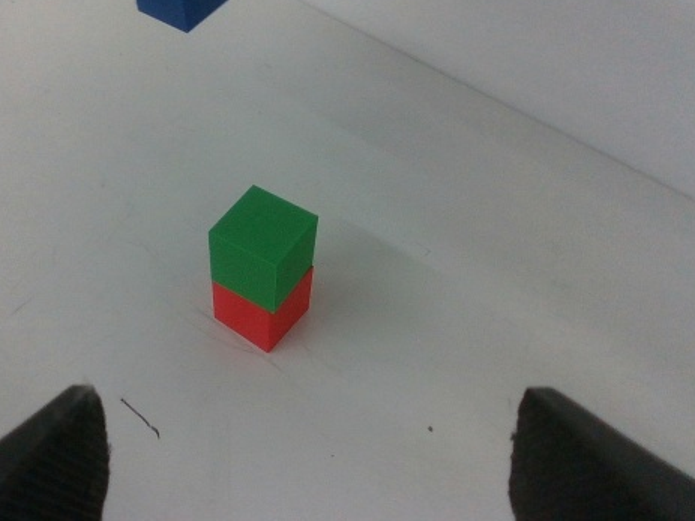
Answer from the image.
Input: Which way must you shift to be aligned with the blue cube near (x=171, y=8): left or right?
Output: left
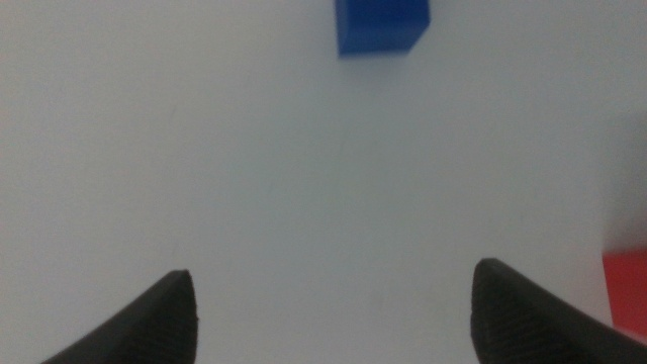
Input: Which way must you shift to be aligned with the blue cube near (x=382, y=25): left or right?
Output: right
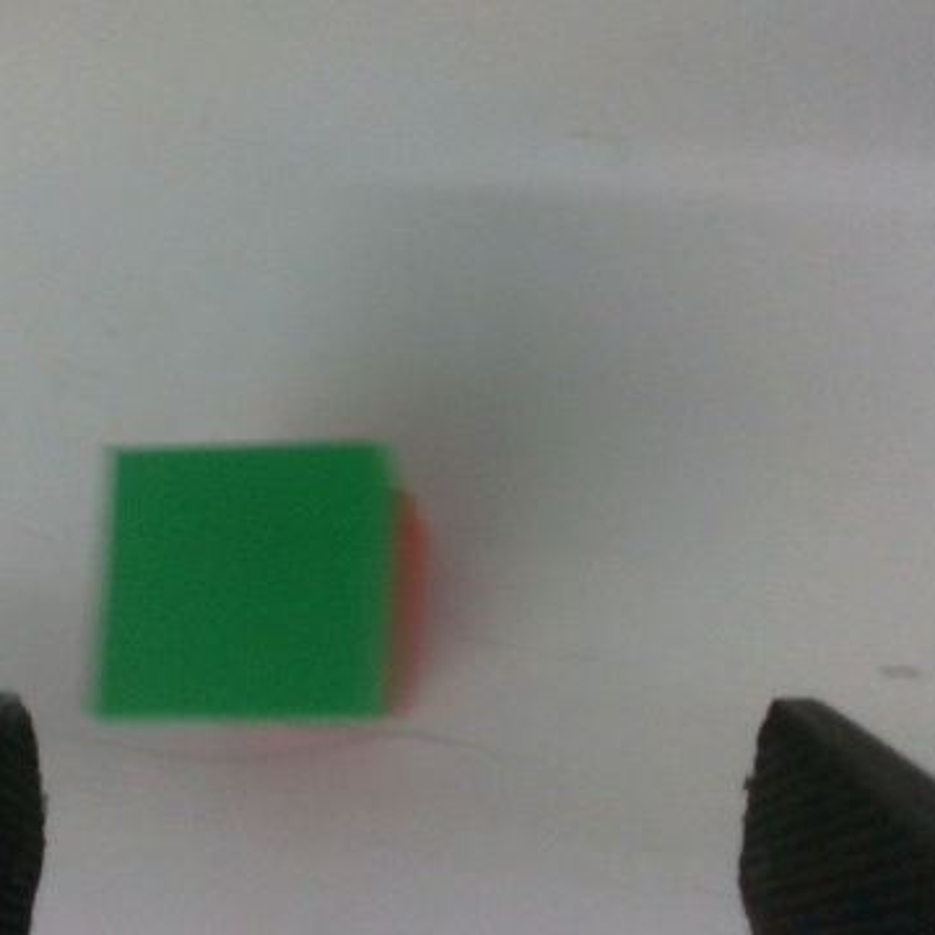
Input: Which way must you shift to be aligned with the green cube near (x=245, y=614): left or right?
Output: left
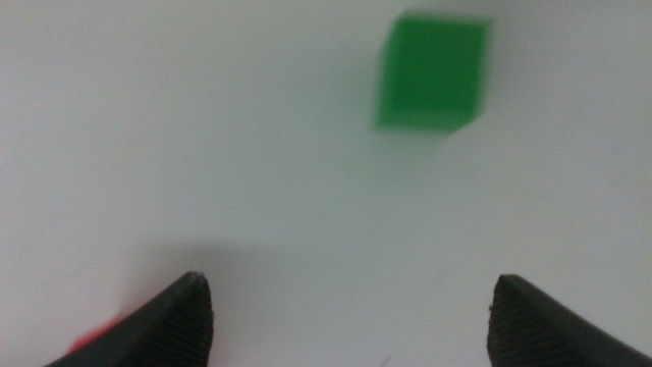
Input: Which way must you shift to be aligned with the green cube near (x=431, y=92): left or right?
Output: right
